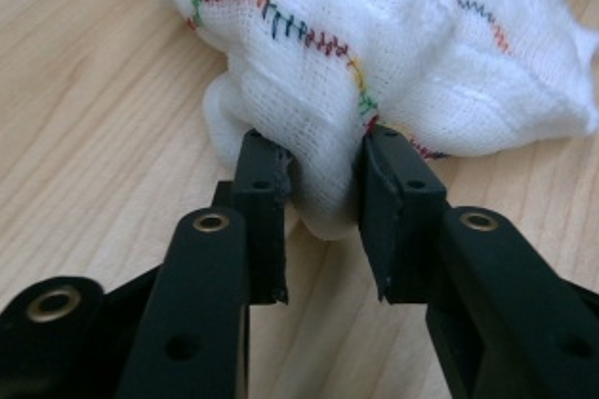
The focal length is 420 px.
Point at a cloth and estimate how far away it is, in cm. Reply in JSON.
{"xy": [416, 37], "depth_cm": 9.5}
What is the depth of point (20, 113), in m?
0.141
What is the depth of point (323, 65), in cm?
8.8
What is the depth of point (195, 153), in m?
0.132
